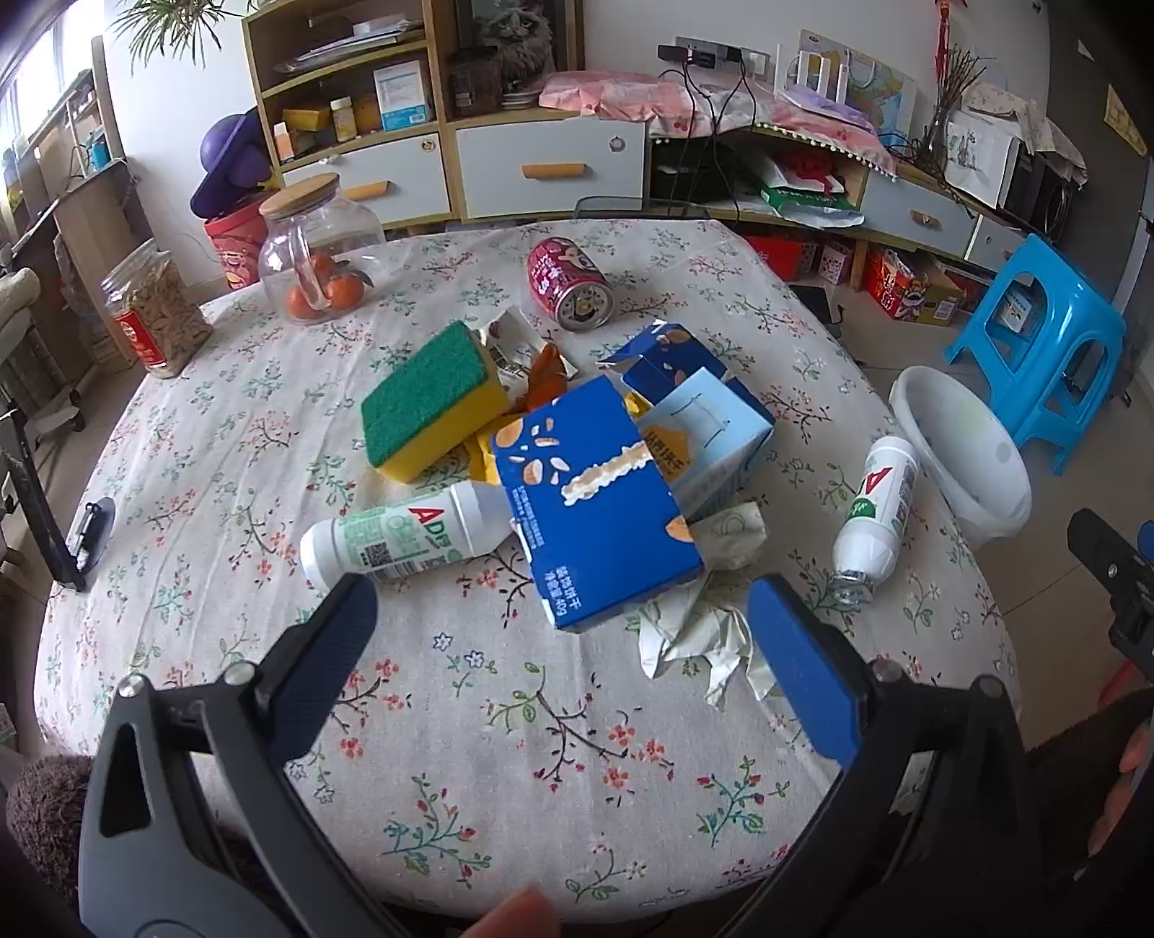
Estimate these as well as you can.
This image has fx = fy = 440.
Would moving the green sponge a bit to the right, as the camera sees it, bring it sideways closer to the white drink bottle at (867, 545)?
yes

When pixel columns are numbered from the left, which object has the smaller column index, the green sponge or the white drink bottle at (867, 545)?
the green sponge

